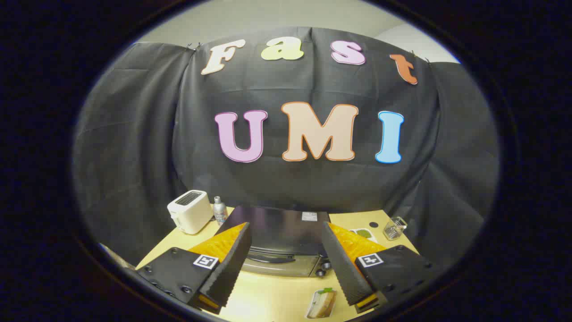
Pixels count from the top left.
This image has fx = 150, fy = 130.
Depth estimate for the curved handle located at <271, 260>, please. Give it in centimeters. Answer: Approx. 28.7 centimeters
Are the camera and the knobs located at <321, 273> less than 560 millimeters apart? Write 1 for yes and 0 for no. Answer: 1
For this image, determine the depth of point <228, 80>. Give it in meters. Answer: Approx. 0.591 meters
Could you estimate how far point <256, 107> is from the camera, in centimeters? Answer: Approx. 63.0 centimeters
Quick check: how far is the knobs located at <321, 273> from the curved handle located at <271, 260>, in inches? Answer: Approx. 5.9 inches
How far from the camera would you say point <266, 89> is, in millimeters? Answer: Approx. 597 millimeters
